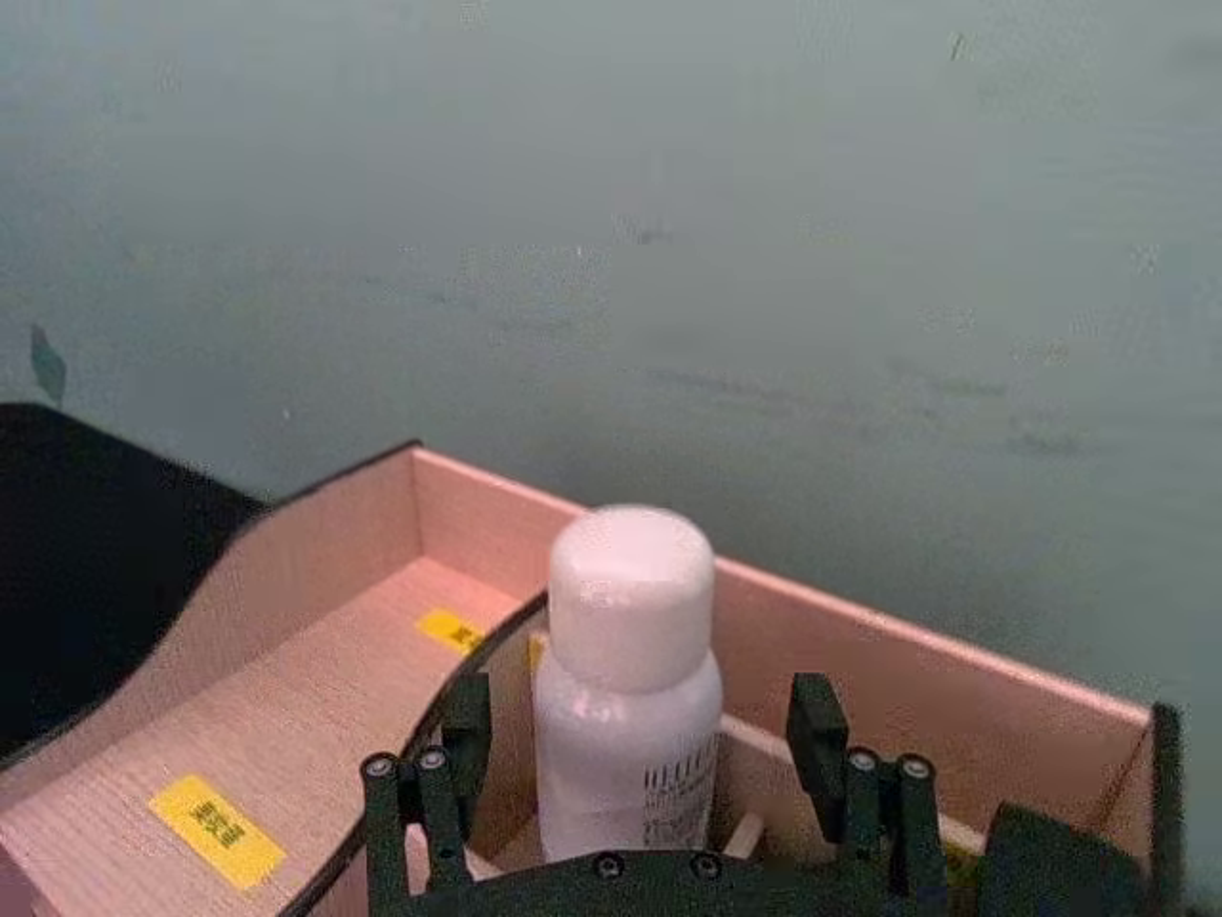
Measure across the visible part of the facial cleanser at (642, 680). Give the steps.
Real span ≈ 4.3 cm
Opposite edges: (531, 686), (720, 677)
Apparent span = √((720 - 531)² + (686 - 677)²) = 189 px
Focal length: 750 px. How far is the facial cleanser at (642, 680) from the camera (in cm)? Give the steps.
Distance = focal length × real span / apparent span = 750 × 4.3 / 189 = 17.1 cm
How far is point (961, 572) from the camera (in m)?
0.297
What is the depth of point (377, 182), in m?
0.379
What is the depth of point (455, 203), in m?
0.358
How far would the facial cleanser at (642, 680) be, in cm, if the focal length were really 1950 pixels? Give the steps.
Distance = focal length × real span / apparent span = 1950 × 4.3 / 189 = 44.4 cm
